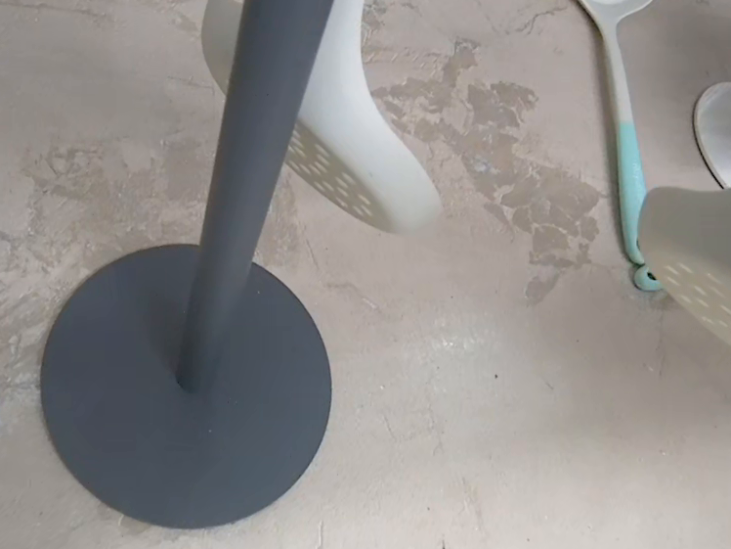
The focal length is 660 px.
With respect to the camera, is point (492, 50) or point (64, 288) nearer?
point (64, 288)

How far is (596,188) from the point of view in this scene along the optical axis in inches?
18.72

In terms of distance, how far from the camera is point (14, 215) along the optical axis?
329 millimetres

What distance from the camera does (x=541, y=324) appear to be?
0.403m

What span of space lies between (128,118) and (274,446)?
192mm

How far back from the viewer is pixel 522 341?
393 millimetres

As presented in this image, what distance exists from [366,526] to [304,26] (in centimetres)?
23.4

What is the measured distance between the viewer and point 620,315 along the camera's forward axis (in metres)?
0.427

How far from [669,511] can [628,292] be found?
5.35 inches

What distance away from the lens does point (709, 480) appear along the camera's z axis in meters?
0.390

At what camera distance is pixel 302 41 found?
0.145 m

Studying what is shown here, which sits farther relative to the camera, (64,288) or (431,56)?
(431,56)

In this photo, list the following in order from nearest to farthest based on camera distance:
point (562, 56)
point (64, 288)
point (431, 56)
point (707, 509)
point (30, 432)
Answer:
point (30, 432)
point (64, 288)
point (707, 509)
point (431, 56)
point (562, 56)

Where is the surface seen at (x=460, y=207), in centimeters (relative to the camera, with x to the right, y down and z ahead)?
(5.9, -3.7, 42.5)

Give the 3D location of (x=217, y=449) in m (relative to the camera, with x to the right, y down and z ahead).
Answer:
(-0.070, 0.078, 0.299)

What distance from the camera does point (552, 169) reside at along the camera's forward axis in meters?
0.469

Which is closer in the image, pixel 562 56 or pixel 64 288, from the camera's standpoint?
pixel 64 288

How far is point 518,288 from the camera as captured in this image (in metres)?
0.410

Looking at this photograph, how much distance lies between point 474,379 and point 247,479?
0.462 feet

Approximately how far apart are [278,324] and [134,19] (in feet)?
0.660

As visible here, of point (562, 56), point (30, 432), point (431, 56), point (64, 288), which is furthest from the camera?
point (562, 56)

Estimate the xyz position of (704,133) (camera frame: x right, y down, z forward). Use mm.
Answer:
(267, -100, 542)

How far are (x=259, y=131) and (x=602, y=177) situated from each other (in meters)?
0.373
